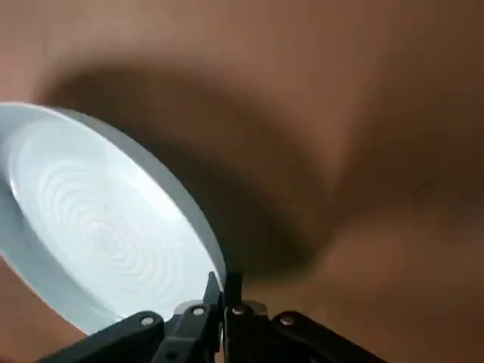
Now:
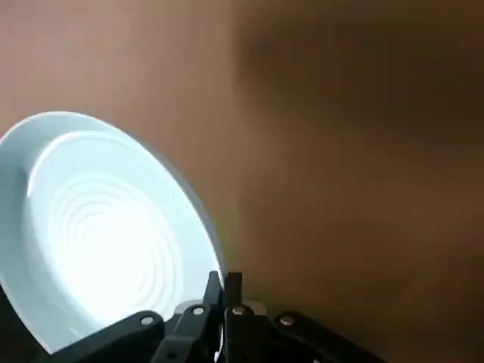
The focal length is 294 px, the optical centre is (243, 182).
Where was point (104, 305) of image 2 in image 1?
out of view
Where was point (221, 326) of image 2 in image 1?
on the gripper
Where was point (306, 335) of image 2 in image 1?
on the gripper
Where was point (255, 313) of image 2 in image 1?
on the gripper
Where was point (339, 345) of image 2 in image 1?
on the gripper
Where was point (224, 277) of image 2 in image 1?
on the gripper
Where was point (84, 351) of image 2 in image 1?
on the gripper
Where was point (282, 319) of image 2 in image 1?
on the gripper
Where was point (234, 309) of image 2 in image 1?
on the gripper
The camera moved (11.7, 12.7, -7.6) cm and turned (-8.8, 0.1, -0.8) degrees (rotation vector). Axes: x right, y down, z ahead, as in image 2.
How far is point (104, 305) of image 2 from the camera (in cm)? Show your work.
Match in image 1: out of view, so can't triangulate
Estimated depth ≈ 19.9 cm
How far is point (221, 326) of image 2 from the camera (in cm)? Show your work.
Match in image 1: it moves with the camera, so can't triangulate
Estimated depth ≈ 12.0 cm
